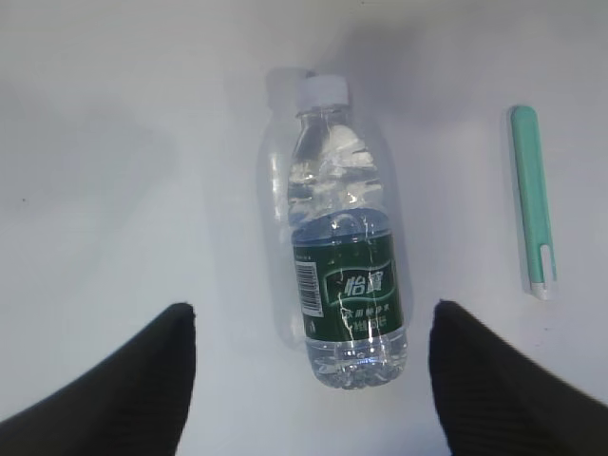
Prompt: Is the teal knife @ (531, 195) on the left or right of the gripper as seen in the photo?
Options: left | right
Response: right

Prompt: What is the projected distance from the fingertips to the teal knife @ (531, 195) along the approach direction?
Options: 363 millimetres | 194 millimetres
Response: 194 millimetres

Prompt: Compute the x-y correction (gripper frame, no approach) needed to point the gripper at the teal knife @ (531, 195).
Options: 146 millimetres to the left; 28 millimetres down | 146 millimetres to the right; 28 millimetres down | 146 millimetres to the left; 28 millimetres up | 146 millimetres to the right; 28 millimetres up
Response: 146 millimetres to the right; 28 millimetres down

